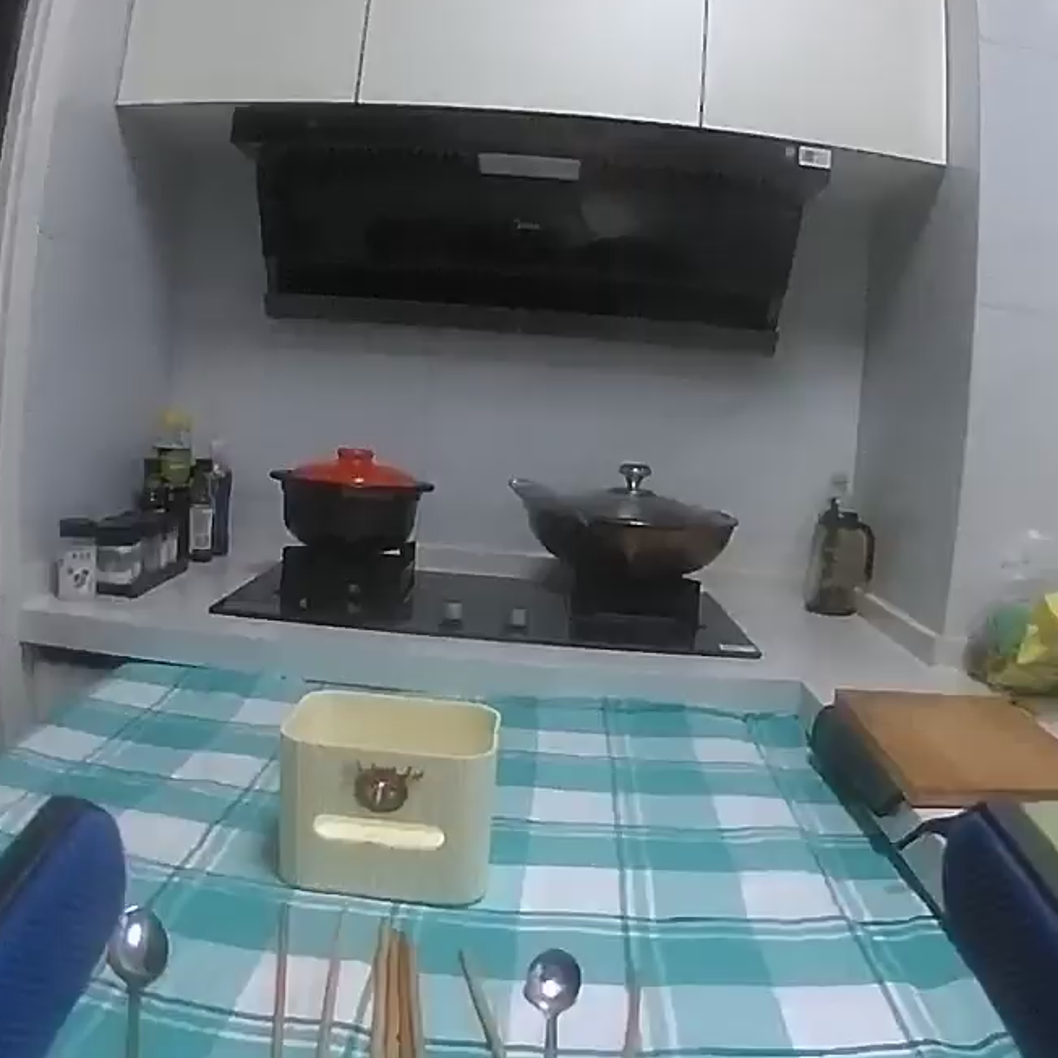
Turning the photo upside down by flipping it top to bottom, on which side would the wooden cutting board seen at [891, 749] appear, right or left? -> right
Someone directly behind the camera, looking where it looks, wants to face the red-lidded pot seen at [352, 501]. Should they turn left or right? -> left
Which way should the camera pan to bring the wooden cutting board seen at [891, 749] to the centre of the view, right or left? -> right
